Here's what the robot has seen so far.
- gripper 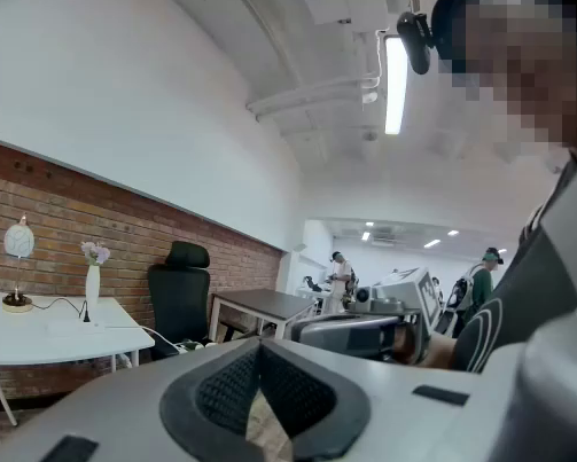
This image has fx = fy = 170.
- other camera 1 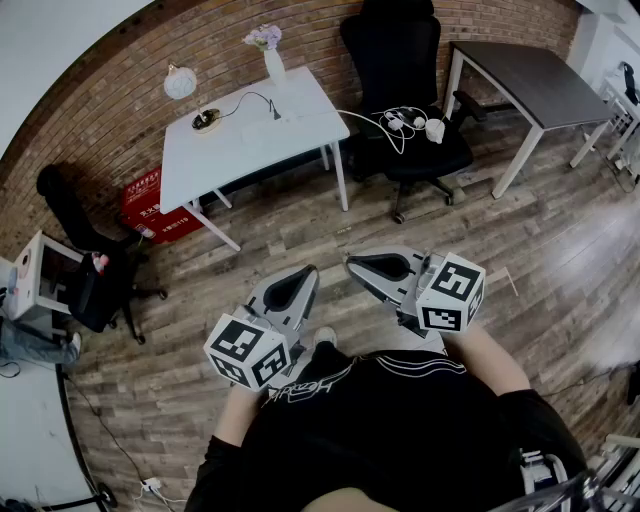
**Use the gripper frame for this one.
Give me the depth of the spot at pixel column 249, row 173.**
6.1 feet.

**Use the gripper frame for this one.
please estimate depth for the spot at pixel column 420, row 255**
16.6 feet.

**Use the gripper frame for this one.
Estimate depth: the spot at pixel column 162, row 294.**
3.0 feet.

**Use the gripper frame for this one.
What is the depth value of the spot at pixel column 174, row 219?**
3.8 feet.

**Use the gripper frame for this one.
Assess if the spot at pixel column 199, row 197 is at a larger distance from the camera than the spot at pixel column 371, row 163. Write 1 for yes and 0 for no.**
0

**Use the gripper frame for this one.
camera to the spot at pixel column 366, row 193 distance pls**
9.7 feet.

